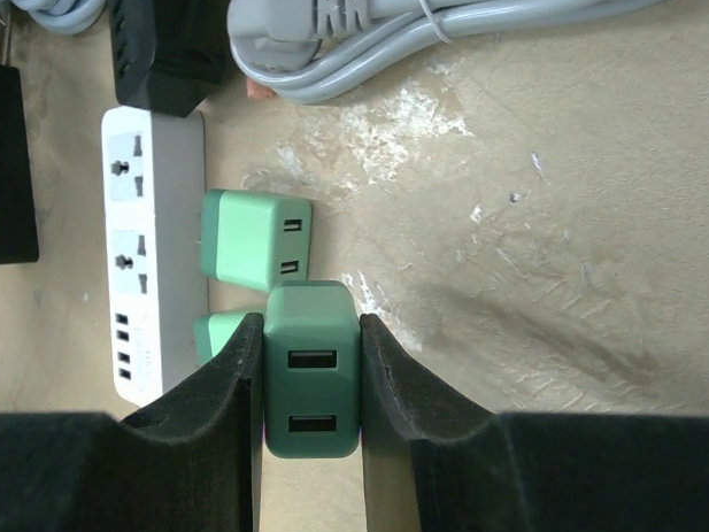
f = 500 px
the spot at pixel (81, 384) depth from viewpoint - 37 centimeters
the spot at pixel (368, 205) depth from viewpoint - 20 centimeters
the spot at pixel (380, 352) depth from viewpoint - 11 centimeters
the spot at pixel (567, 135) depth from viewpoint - 16 centimeters
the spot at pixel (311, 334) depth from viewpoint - 12 centimeters
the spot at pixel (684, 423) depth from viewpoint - 4 centimeters
